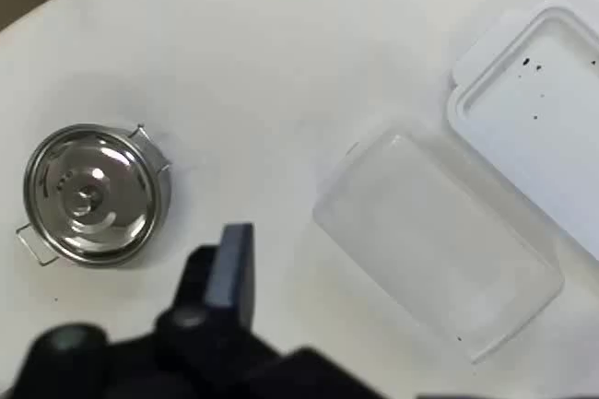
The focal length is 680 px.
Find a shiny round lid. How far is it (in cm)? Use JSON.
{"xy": [98, 177], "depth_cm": 43.8}
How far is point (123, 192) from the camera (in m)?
0.440
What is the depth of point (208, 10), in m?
0.458
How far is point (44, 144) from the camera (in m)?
0.445
